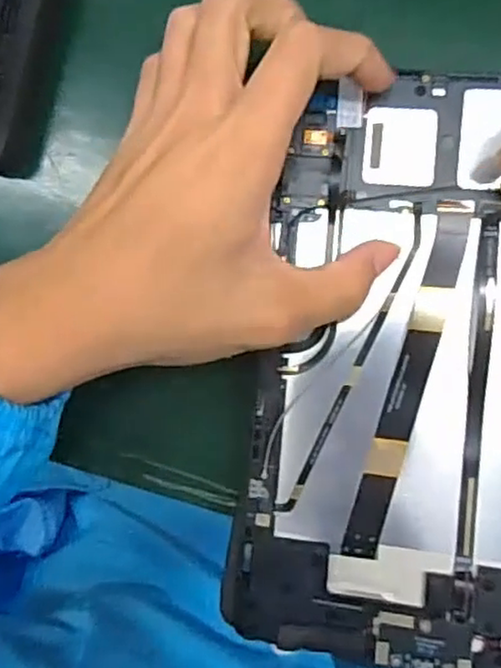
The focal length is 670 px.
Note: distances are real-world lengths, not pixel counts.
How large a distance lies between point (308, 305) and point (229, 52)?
0.10 m

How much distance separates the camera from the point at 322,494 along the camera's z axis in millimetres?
287

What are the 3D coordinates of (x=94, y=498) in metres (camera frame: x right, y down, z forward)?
(-0.113, 0.114, 0.483)

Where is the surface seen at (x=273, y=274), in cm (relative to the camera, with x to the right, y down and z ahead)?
(0.8, -2.3, 24.5)

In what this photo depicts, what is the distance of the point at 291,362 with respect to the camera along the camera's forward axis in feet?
0.94

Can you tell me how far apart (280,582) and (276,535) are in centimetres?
1.9

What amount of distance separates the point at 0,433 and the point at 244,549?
0.376 feet

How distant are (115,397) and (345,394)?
0.366ft

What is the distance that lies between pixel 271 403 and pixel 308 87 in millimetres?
129

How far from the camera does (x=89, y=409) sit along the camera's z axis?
0.32 meters

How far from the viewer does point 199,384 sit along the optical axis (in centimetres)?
33.0

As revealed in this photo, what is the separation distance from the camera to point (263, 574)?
288 mm

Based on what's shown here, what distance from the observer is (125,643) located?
1.088 ft

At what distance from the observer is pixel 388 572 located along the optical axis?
28.5 centimetres

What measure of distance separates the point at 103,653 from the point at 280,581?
0.10 meters

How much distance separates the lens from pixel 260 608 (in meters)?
0.29

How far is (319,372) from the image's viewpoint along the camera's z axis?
283mm

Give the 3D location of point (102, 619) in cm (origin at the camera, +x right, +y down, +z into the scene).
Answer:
(-7.7, 14.2, 35.1)
